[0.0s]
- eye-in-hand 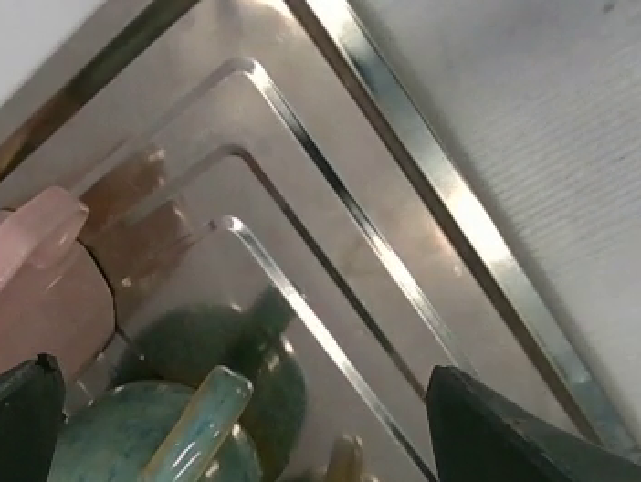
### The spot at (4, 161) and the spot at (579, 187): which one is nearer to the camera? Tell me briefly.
That would be the spot at (579, 187).

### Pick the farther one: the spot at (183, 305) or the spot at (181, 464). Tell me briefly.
That's the spot at (183, 305).

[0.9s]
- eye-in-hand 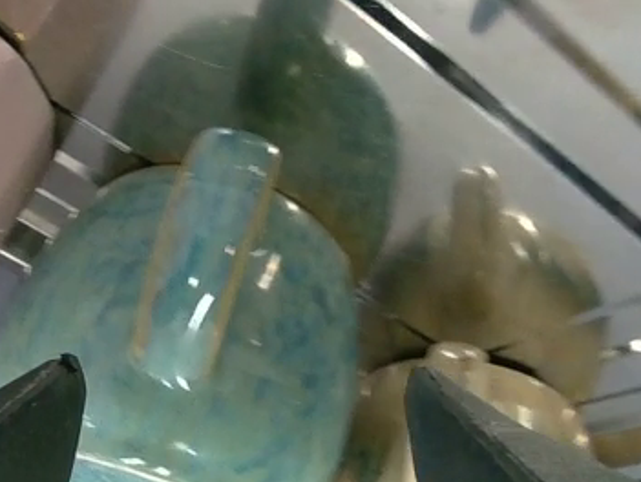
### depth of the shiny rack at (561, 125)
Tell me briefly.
Close to 0.168 metres.

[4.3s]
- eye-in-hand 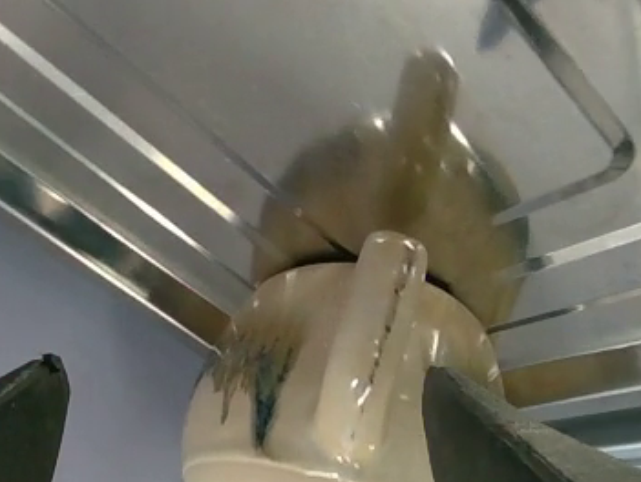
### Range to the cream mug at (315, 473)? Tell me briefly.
Estimated at 0.178 metres.

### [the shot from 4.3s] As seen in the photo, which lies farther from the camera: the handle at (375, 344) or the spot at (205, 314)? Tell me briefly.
Probably the spot at (205, 314).

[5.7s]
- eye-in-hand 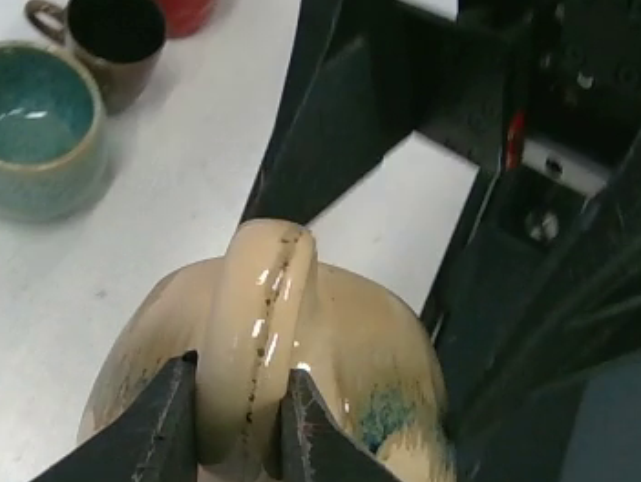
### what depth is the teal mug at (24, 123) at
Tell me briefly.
Its depth is about 0.500 metres.

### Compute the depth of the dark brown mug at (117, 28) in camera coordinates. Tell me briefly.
The depth is 0.501 metres.

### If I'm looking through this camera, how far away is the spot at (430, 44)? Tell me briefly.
0.225 metres or so.

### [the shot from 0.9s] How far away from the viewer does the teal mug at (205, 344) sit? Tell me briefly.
Depth: 0.156 metres.

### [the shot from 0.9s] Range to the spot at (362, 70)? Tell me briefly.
Around 0.169 metres.

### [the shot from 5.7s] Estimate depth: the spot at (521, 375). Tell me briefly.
About 0.169 metres from the camera.

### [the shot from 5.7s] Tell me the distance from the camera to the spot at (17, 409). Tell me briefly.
The camera is 0.446 metres from the spot at (17, 409).

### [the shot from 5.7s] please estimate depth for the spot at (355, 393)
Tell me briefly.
It's 0.158 metres away.

